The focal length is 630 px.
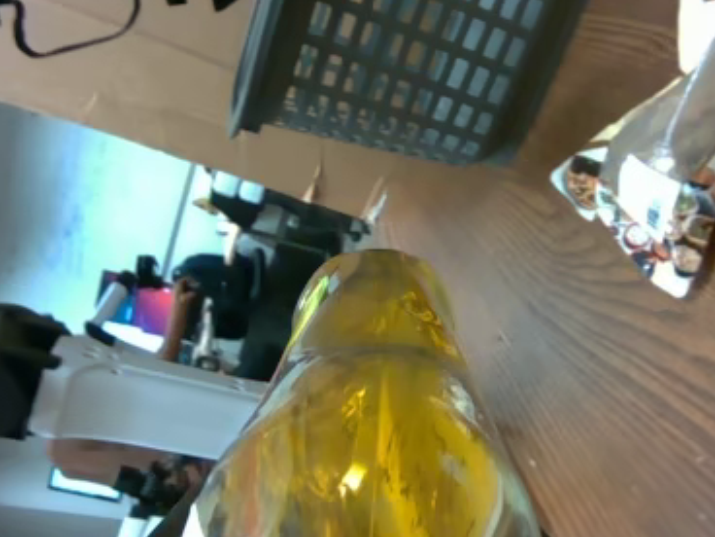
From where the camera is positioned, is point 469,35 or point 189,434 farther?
point 469,35

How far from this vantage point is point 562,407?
0.468 meters

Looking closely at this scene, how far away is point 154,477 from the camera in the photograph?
1721 mm

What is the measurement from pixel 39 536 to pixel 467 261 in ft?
16.235

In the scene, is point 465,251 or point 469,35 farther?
point 465,251

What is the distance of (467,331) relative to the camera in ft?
2.085

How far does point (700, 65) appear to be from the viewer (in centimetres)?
35.1

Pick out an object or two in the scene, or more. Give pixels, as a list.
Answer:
- yellow packet (374, 467)

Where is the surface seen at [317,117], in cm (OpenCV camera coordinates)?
(-3.6, -13.7, 58.1)

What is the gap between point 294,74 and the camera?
1.808 ft

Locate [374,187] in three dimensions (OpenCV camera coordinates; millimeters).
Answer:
(28, -130, 1028)

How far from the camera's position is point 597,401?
434mm

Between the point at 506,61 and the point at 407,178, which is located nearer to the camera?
the point at 506,61

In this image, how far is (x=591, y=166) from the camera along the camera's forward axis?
1.517 ft

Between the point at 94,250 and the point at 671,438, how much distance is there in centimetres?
460.5

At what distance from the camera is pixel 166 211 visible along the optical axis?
452.0 cm

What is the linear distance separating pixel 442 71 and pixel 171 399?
1.221 ft

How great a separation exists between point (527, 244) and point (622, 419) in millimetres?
211
